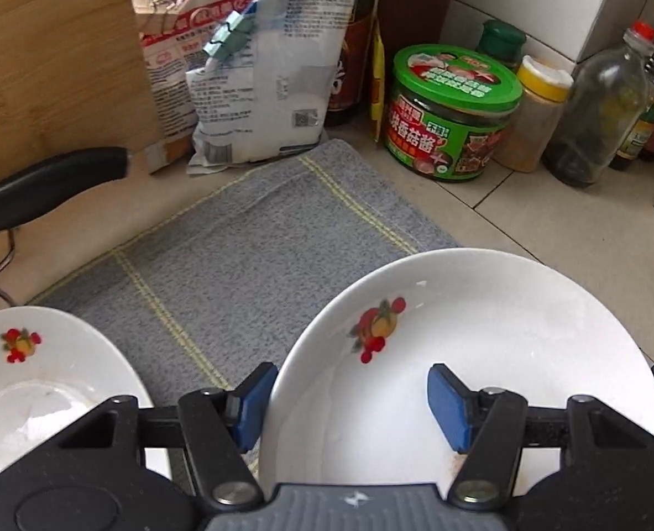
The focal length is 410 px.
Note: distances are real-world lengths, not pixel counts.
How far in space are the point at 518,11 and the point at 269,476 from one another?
41.0cm

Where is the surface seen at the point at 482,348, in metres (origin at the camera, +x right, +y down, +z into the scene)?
(0.068, 0.037, 0.170)

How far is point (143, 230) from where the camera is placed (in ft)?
0.858

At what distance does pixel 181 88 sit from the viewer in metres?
0.266

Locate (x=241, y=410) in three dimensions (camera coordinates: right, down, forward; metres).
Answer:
(-0.024, 0.040, 0.107)

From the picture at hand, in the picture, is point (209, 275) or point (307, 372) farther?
point (209, 275)

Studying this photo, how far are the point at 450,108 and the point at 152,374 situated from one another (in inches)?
10.03

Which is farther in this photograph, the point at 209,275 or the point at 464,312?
the point at 209,275

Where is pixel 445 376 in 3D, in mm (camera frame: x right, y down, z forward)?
(40, 38, 134)

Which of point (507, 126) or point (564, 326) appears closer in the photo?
point (564, 326)

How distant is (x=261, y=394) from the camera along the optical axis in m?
0.121

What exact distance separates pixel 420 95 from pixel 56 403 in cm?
30.5

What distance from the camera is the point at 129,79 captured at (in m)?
0.210

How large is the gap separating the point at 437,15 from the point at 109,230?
13.38 inches

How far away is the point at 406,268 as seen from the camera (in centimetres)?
16.3

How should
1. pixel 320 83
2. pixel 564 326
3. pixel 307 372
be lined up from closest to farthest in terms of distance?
1. pixel 307 372
2. pixel 564 326
3. pixel 320 83

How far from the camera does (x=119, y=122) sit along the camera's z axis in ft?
0.712

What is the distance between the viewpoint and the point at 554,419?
89 millimetres

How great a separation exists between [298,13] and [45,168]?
0.605 ft

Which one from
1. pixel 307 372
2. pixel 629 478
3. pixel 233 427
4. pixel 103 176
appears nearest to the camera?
pixel 629 478

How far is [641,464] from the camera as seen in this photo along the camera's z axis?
0.169ft

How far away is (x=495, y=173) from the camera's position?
1.105 feet

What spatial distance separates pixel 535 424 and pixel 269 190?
0.234 m
